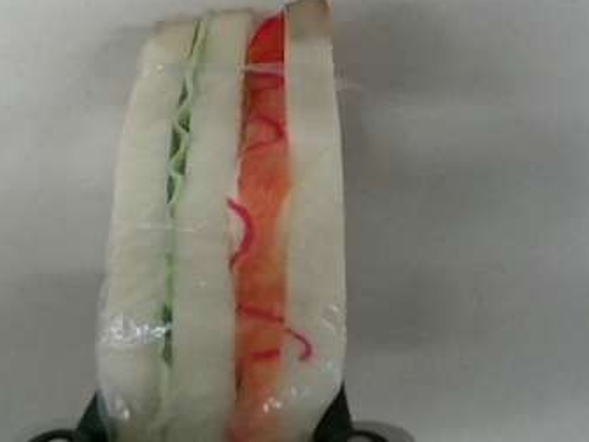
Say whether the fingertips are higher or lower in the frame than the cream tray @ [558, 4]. lower
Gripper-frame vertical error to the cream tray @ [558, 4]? 9.4cm up
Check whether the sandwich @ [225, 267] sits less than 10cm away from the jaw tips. yes
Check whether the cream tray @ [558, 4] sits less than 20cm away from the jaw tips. yes
